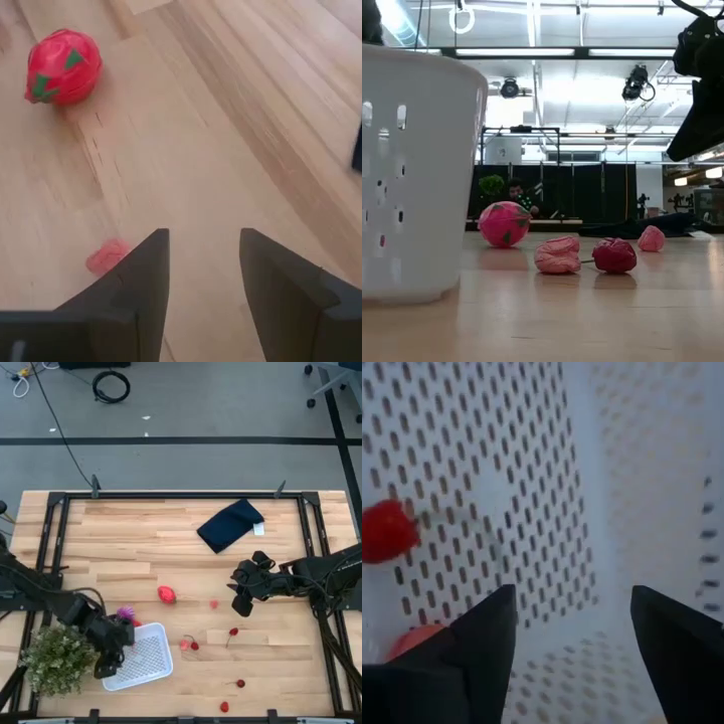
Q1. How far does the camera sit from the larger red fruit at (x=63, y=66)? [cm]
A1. approx. 23.0 centimetres

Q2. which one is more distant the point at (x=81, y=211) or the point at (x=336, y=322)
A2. the point at (x=81, y=211)

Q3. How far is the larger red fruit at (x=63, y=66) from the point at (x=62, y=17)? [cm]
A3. approx. 12.0 centimetres

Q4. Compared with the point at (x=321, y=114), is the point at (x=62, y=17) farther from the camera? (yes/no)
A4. yes

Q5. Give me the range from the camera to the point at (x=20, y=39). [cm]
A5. approx. 30.4 centimetres

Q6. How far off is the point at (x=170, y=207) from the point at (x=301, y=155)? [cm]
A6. approx. 10.3 centimetres

